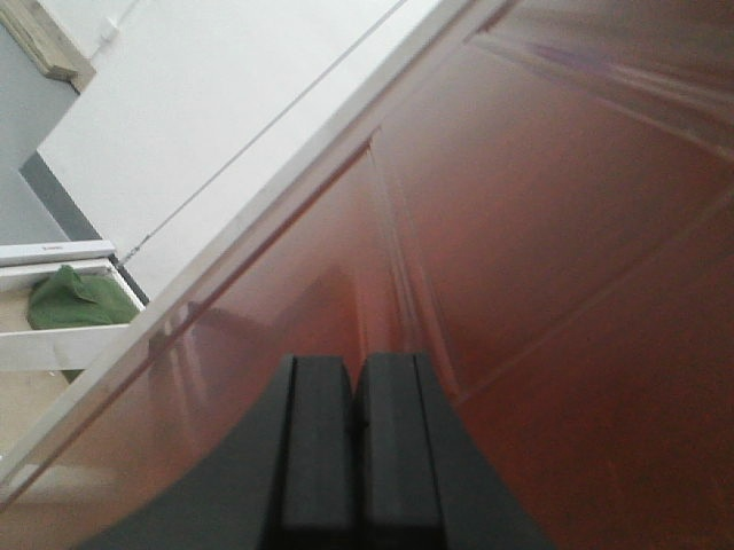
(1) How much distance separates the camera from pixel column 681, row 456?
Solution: 10.5 cm.
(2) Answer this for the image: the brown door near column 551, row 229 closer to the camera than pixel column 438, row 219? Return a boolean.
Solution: True
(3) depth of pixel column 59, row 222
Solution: 201.6 cm.
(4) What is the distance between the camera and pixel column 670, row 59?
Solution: 16.2 cm.
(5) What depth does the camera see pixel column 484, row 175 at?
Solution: 19.3 cm.
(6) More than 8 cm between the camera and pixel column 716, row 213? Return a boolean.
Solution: True
